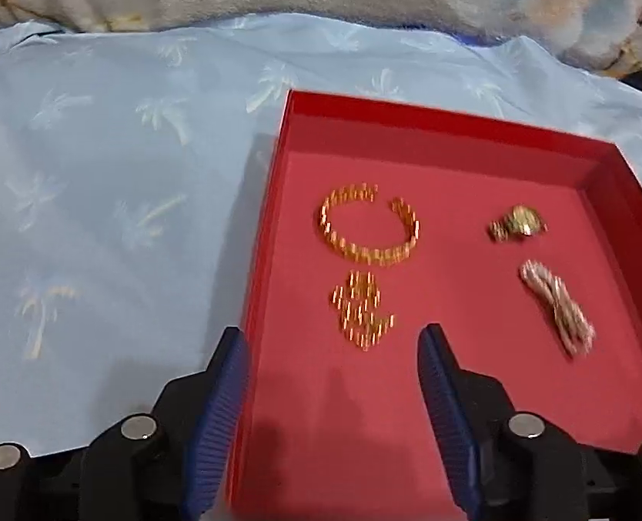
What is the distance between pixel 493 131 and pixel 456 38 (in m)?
0.166

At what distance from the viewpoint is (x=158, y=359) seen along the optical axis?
0.210 meters

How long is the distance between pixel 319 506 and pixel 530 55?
0.405 meters

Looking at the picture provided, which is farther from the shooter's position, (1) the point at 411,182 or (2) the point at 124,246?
(1) the point at 411,182

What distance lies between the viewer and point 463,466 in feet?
0.252

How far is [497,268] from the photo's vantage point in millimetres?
271

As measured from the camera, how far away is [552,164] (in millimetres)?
312

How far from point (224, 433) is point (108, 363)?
137 millimetres

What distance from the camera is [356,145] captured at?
0.310 m

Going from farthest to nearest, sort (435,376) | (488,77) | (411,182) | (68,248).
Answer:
(488,77), (411,182), (68,248), (435,376)

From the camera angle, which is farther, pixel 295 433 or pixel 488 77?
pixel 488 77

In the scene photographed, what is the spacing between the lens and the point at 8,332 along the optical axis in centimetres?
20.2

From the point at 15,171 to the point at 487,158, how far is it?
323mm

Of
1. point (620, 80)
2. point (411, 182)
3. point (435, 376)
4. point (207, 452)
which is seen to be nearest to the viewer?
point (207, 452)

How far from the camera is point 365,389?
21.5 cm

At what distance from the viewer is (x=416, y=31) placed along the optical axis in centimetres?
40.2

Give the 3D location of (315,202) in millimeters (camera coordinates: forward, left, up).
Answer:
(287, 3, 35)

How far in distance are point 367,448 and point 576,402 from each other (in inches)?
4.53

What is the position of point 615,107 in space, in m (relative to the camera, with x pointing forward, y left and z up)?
(0.380, -0.288, 0.143)

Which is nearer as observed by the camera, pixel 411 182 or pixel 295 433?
pixel 295 433

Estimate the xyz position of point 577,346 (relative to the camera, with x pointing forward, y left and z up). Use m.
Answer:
(0.236, -0.143, -0.051)

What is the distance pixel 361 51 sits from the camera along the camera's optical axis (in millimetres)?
384

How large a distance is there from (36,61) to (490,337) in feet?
1.350
